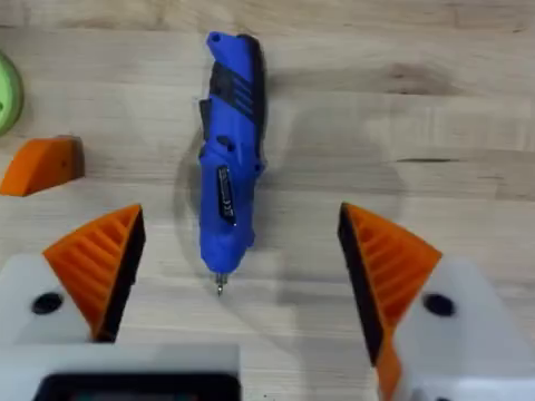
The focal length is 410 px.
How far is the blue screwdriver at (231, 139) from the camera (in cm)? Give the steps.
Actual span: about 19.9 cm
Edges: (229, 274), (234, 36)
Span in pixels = sqrt((234 - 229)^2 + (274 - 36)^2) = 238 px
Depth = focal length * actual span / span in pixels = 410 * 19.9 / 238 = 34.3 cm
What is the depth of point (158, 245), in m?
0.391
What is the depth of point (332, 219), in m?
0.382
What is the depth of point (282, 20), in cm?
35.5
